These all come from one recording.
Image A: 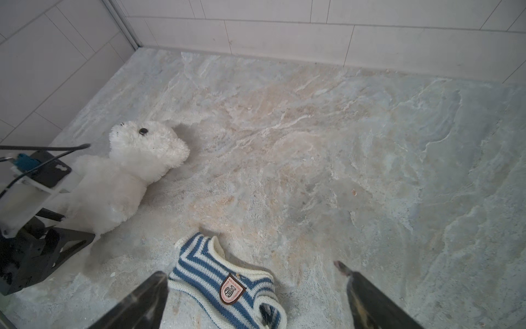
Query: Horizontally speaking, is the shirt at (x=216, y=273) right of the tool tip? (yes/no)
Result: no
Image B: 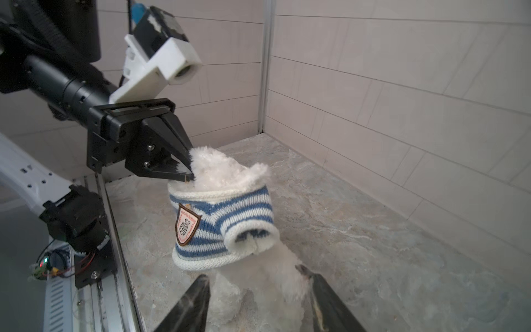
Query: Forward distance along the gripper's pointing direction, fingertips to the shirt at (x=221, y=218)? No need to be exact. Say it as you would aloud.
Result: seven centimetres
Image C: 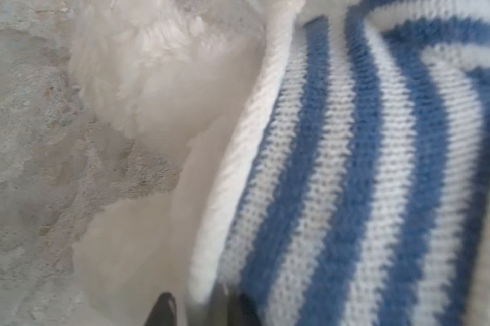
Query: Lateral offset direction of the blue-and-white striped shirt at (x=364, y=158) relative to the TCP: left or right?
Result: right
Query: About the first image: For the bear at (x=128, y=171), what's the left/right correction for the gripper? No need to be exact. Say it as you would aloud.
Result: left twenty-four centimetres
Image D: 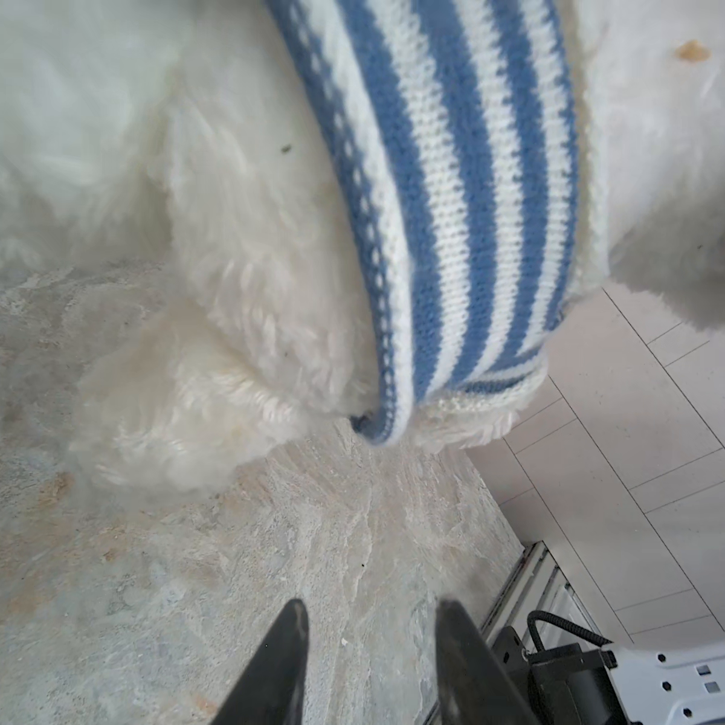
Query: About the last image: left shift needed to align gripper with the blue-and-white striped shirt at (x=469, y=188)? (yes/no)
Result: no
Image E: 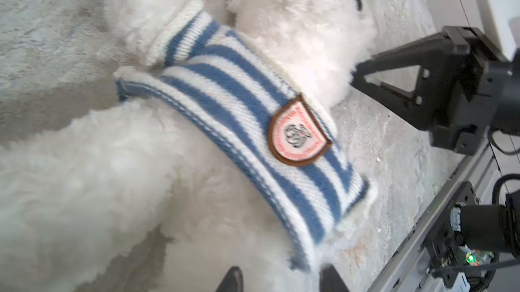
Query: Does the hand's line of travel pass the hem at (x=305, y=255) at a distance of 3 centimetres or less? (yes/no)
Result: yes
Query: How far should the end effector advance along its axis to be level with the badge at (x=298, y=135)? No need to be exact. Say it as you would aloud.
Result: five centimetres
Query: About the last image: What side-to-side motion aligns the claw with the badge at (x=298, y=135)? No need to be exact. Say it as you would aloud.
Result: right one centimetre
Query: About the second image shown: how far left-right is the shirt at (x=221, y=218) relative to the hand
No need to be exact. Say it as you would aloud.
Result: left three centimetres
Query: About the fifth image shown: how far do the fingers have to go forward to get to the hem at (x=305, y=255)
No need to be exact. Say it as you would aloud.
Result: two centimetres
